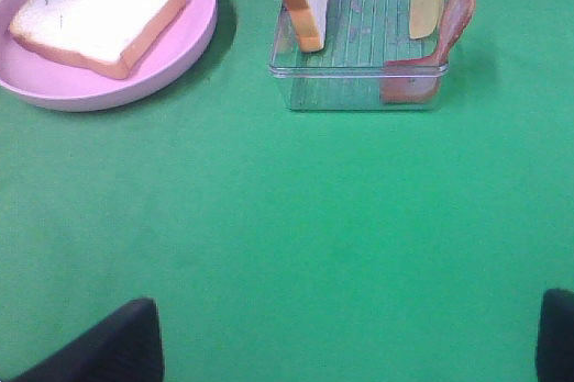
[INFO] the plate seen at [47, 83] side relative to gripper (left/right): left
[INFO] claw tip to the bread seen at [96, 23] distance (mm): 447
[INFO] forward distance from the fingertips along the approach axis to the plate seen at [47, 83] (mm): 372
